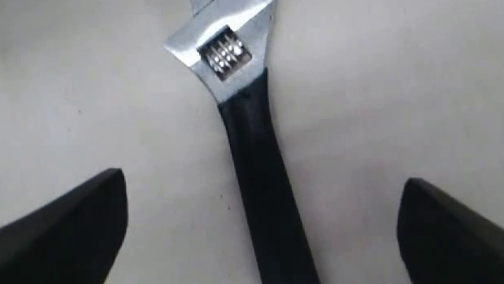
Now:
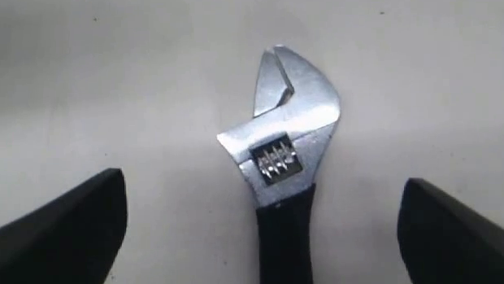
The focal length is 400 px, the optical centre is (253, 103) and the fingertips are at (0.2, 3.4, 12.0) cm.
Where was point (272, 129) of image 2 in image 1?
[214, 23]
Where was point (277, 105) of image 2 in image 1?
out of view
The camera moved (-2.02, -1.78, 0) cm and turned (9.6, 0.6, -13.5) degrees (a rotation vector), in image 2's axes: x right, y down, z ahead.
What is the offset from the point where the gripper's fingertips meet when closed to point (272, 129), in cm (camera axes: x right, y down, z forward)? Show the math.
In image 1: (214, 23)
Lens distortion: small
Without the rotation = (214, 23) rotated by (-9.6, -0.6, 13.5) degrees = (222, 83)
Parallax in x = 222 - 272 = -50 px
Pixels from centre = 222 - 253 = -31 px
Depth = (focal length * move right - pixels from centre * move ahead) / parallax = (400 * (-2.02) - (-31) * 0) / (-50) = (-808 - 0) / (-50) = -808 / (-50) = 16.2 cm
Right of the camera = (x - centre x) * depth / focal length = (272 - 253) * 16.2 / 400 = 0.8 cm
Down from the camera = (y - centre y) * depth / focal length = (129 - 103) * 16.2 / 400 = 1.1 cm
Offset = (right, down, depth) - fingertips = (0.8, 1.1, 16.2) - (0.2, 3.4, 12.0) = (0.6, -2.3, 4.2) cm
Between the fingers? no
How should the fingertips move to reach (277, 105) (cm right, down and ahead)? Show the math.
In image 1: out of view, so can't triangulate
Estimated depth: about 16.3 cm
Right of the camera = (x - centre x) * depth / focal length = (277 - 253) * 16.3 / 400 = 1.0 cm
Down from the camera = (y - centre y) * depth / focal length = (105 - 103) * 16.3 / 400 = 0.1 cm
Offset = (right, down, depth) - fingertips = (1.0, 0.1, 16.3) - (0.2, 3.4, 12.0) = (0.8, -3.3, 4.3) cm
Between the fingers? no
